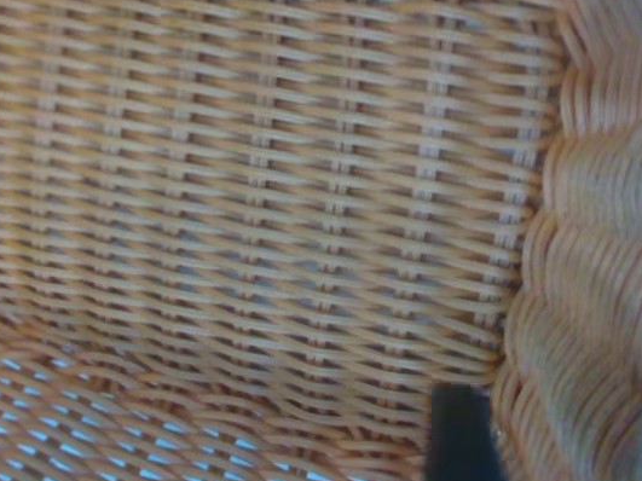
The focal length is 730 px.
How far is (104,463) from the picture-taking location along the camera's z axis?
0.667 feet

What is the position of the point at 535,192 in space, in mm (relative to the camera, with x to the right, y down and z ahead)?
(53, -12, 185)

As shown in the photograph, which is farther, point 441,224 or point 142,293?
point 142,293

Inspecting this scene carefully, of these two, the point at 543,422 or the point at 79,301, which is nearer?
the point at 543,422

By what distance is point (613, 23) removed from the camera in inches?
6.11

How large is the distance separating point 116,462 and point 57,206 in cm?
8.0

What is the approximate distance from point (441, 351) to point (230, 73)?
98 millimetres

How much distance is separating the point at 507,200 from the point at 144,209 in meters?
0.106

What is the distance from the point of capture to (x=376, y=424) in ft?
0.688

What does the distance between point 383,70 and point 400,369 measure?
0.271ft

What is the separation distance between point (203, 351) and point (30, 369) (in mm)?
55

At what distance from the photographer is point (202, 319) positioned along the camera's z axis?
0.730ft

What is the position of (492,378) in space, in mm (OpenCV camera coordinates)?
(46, 37, 198)

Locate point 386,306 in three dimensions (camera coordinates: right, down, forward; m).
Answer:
(0.018, 0.019, 0.206)

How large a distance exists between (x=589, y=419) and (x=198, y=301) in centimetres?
12.4

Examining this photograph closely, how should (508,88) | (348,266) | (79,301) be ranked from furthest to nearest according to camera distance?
(79,301) → (348,266) → (508,88)

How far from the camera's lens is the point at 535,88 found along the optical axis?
0.590 ft

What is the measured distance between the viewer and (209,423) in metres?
0.214

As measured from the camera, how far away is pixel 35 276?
0.777 feet

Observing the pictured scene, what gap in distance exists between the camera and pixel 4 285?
0.242 meters

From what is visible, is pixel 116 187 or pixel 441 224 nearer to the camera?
pixel 441 224

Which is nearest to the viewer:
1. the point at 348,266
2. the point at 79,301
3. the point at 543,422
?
the point at 543,422

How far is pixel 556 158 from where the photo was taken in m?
0.178
